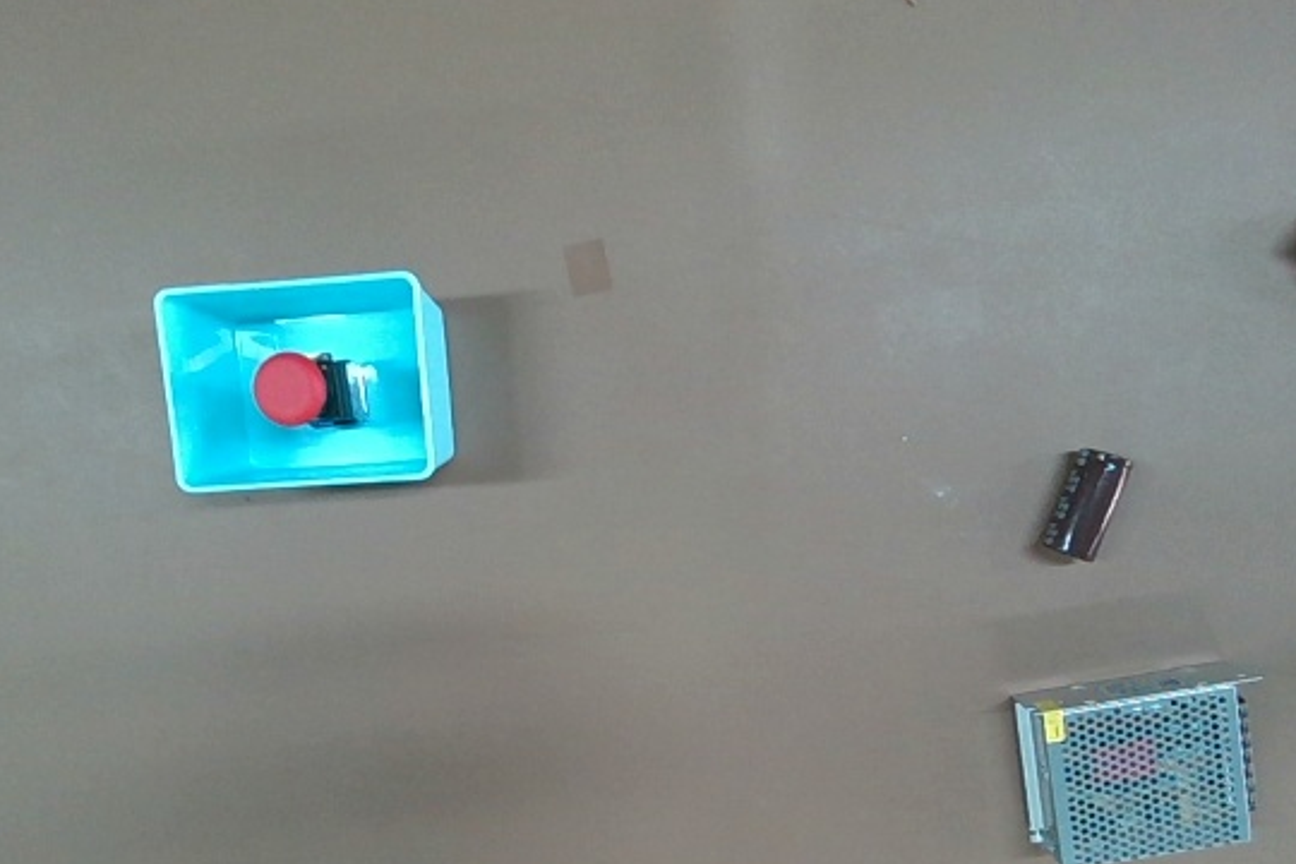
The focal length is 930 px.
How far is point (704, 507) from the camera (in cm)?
56.0
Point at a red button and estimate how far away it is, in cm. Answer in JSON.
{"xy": [289, 382], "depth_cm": 48.6}
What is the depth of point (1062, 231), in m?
0.524
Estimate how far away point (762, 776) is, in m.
0.584
